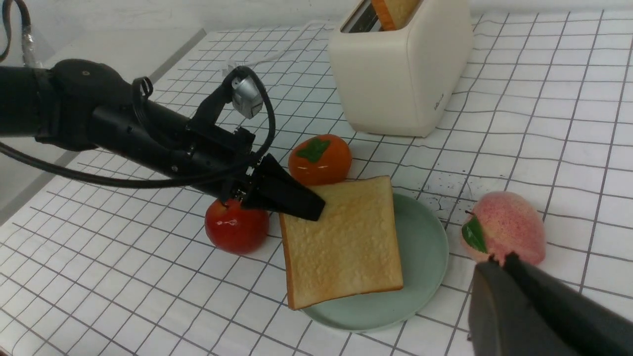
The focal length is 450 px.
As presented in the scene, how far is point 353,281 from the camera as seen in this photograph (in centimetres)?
45.9

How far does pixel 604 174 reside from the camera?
0.50 metres

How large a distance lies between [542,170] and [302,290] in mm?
314

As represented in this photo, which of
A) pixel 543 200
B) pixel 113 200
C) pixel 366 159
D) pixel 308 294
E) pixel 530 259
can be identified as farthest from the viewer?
pixel 113 200

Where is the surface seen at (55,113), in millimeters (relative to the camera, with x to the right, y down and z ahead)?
(-226, -60, 377)

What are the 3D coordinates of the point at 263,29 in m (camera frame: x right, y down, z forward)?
(-0.155, -0.386, 1.109)

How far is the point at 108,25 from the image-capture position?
5.078 ft

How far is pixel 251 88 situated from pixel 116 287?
14.81 inches

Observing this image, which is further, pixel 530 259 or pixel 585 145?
pixel 585 145

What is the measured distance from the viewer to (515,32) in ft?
2.43

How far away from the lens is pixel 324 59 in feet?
2.94

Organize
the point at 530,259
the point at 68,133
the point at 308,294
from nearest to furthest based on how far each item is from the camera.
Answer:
the point at 68,133 < the point at 530,259 < the point at 308,294

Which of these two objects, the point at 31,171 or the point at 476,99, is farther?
the point at 31,171

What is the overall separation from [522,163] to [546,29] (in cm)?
30.4

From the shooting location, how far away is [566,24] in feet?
2.34

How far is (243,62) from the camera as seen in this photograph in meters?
1.02

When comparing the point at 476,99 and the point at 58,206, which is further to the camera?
the point at 58,206

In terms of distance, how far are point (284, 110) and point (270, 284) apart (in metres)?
0.37

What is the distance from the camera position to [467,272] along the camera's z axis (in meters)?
0.47

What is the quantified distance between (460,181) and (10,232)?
2.640ft

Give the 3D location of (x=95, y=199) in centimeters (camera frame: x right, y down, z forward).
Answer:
(-41.5, 2.4, 81.2)

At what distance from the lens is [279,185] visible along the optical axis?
0.42 meters

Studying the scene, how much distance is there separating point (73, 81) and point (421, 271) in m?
0.38
